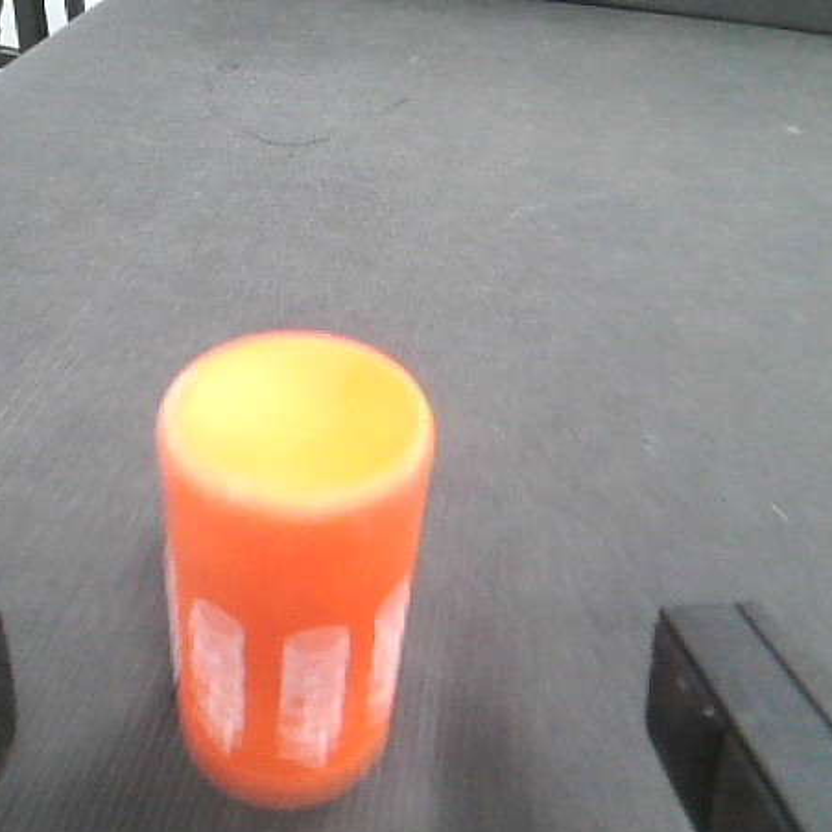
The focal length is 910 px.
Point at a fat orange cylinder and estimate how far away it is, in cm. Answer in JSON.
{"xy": [294, 434], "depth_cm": 13.3}
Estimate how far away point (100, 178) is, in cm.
35.0
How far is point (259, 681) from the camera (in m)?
0.147
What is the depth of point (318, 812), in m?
0.171
